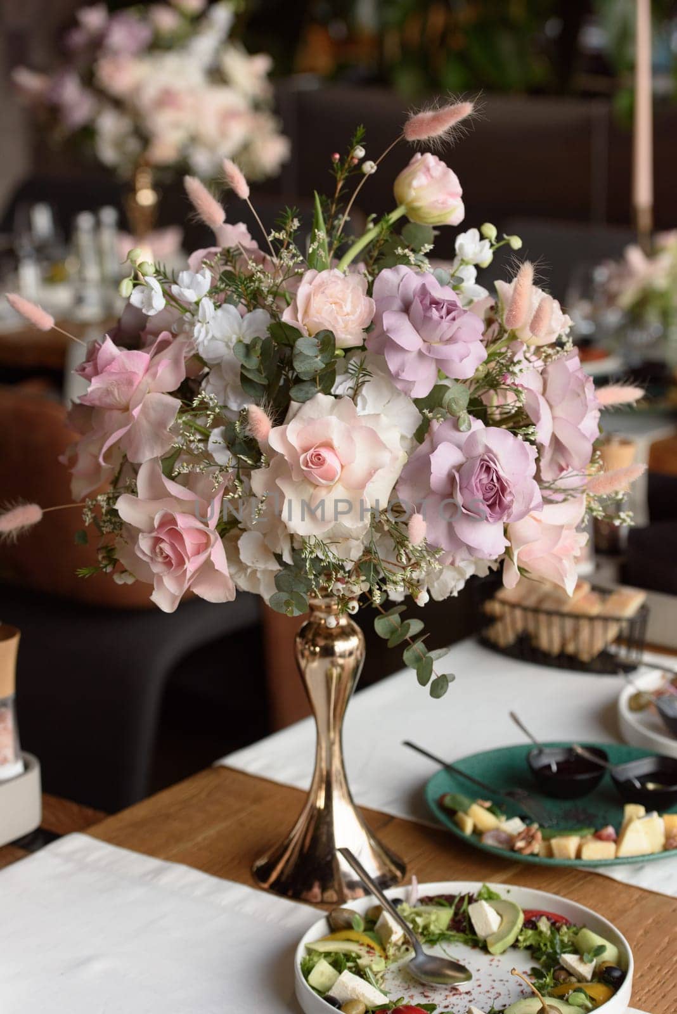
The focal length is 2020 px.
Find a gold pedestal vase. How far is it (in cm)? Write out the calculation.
Position in the image: (329, 781)
Endpoints: (326, 902), (329, 598)
Apparent size = √((329 - 326)² + (902 - 598)²) = 304 px
Real size ≈ 27.3 cm
Depth = focal length × real size / apparent size = 2020 × 27.3 / 304 = 181.4 cm
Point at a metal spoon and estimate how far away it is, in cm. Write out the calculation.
Position in the image: (419, 958)
Endpoints: (340, 849), (451, 985)
Apparent size = √((451 - 340)² + (985 - 849)²) = 176 px
Real size ≈ 14.5 cm
Depth = focal length × real size / apparent size = 2020 × 14.5 / 176 = 166.4 cm
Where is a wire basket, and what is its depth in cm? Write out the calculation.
Position in the image: (563, 635)
Endpoints: (480, 621), (644, 647)
Apparent size = √((644 - 480)² + (647 - 621)²) = 166 px
Real size ≈ 18.9 cm
Depth = focal length × real size / apparent size = 2020 × 18.9 / 166 = 230.0 cm
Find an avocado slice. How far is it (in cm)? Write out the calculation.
Position in the image: (340, 947)
Endpoints: (306, 944), (374, 952)
Apparent size = √((374 - 306)² + (952 - 944)²) = 68 px
Real size ≈ 5.6 cm
Depth = focal length × real size / apparent size = 2020 × 5.6 / 68 = 166.4 cm
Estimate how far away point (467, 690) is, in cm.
223.1
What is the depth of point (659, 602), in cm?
236.2
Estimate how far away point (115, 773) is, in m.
2.870
